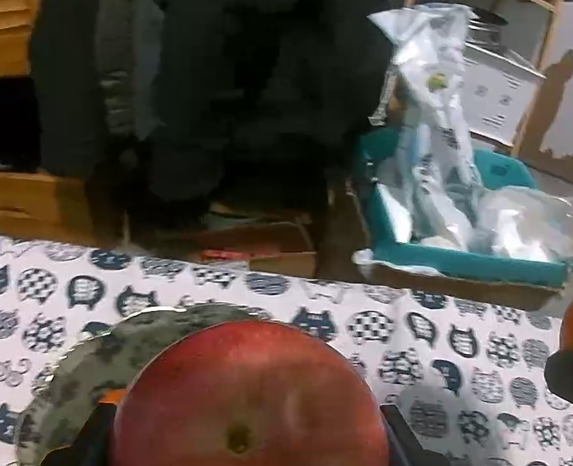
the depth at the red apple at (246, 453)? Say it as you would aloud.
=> Seven centimetres.
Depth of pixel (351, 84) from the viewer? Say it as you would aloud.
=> Fifty-three centimetres.
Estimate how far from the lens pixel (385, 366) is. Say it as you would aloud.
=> Thirty-two centimetres.
